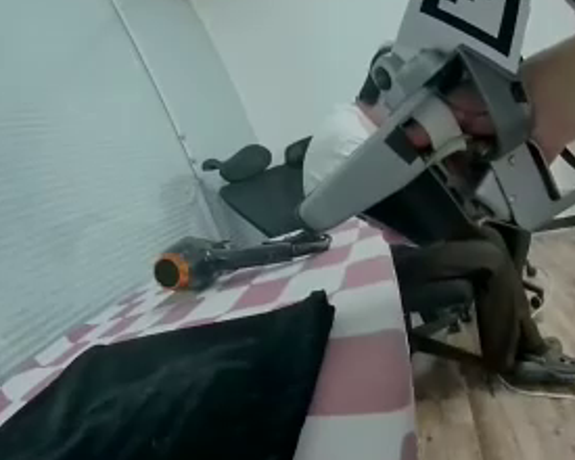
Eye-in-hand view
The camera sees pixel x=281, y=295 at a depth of 36cm.
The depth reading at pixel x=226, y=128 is 180cm.
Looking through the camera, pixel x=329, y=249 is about 48cm away.
